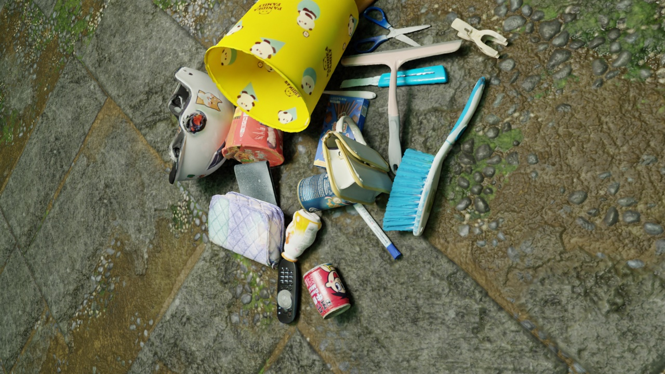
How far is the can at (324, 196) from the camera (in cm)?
96.3
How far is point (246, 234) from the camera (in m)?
1.030
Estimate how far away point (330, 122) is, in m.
0.986
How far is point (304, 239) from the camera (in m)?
0.968
